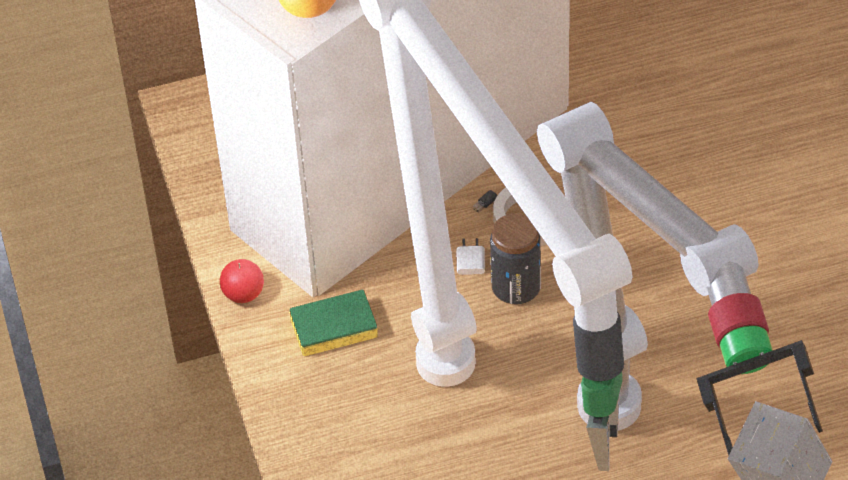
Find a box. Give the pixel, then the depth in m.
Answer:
(778, 447), 2.870 m

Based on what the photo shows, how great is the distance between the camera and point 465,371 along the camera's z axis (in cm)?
342.9

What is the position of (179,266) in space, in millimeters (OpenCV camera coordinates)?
(-420, 45, 4290)

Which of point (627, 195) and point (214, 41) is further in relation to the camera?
point (214, 41)

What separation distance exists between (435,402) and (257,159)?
41.3 cm

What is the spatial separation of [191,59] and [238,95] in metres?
0.60

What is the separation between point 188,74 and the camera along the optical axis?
3957 millimetres

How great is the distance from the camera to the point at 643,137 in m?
3.73

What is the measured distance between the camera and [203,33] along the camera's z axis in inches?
130.89

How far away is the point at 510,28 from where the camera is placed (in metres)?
3.52

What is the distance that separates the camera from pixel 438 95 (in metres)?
3.49

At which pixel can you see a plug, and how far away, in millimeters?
(485,201), 3641 millimeters

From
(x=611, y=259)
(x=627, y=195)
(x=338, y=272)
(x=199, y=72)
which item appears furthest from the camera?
(x=199, y=72)

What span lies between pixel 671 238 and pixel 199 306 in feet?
4.87

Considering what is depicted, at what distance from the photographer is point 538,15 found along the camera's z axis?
3560 mm

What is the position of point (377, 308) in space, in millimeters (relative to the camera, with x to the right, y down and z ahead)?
(-66, 97, 3536)

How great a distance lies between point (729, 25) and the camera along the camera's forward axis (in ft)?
12.70

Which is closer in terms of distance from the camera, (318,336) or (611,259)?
(611,259)

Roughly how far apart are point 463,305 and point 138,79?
2.703 feet
